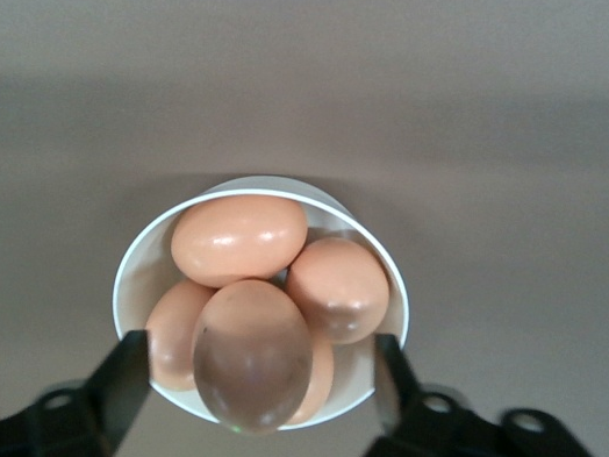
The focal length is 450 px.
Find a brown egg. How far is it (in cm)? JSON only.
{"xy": [230, 240], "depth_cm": 17.3}
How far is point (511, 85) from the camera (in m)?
0.185
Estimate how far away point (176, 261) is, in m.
0.183
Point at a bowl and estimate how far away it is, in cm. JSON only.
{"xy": [148, 272], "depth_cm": 19.3}
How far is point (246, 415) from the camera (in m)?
0.146
